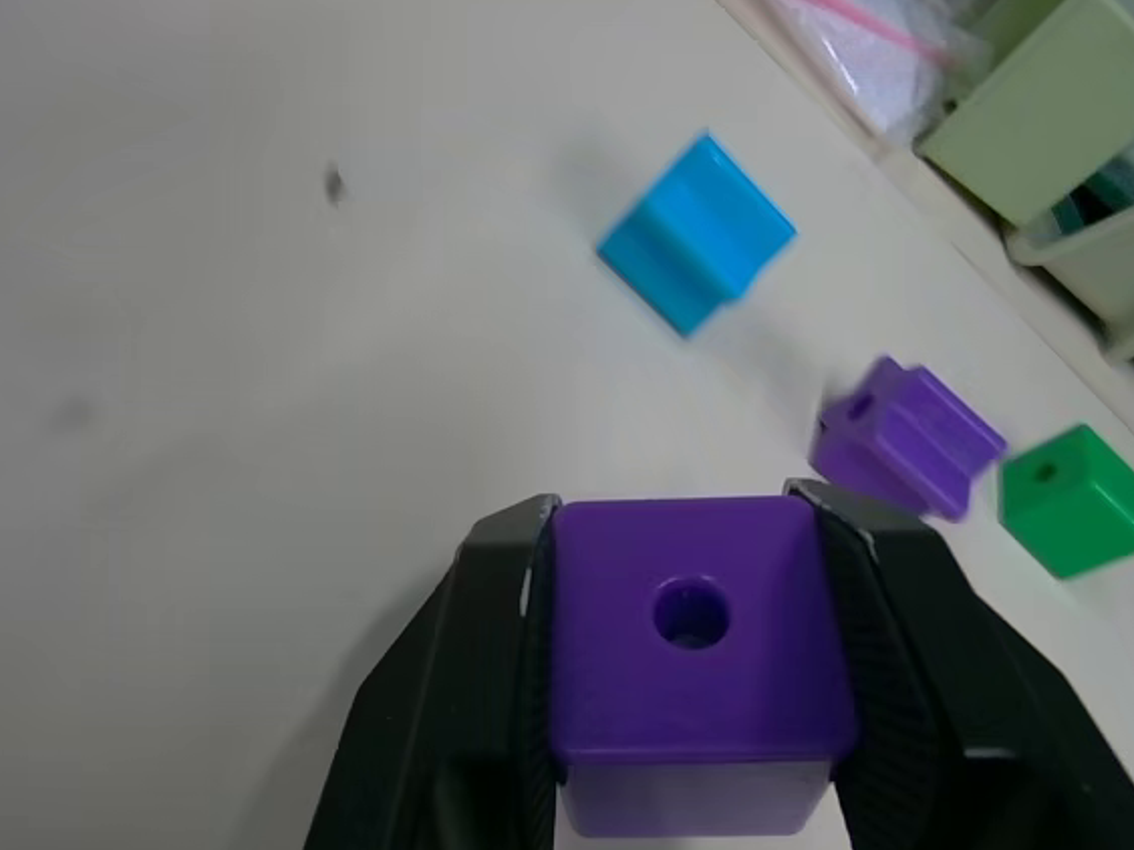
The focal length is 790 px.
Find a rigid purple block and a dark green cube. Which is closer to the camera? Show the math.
Rigid purple block: pixel (701, 691), depth ≈ 7.5 cm
Dark green cube: pixel (1072, 500), depth ≈ 21.6 cm
Depths: 7.5 < 21.6
Closer to the camera: rigid purple block
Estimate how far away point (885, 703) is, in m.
0.07
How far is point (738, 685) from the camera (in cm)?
7.5
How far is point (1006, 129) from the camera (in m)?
0.36
